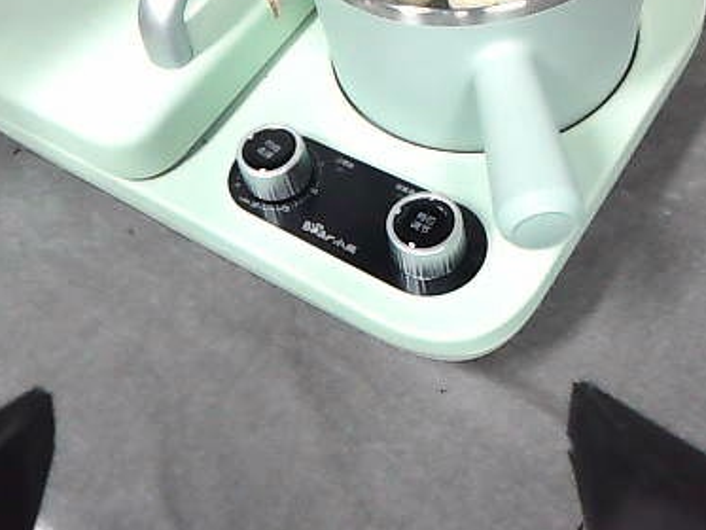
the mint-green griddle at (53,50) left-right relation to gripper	left
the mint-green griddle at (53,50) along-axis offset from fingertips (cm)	34
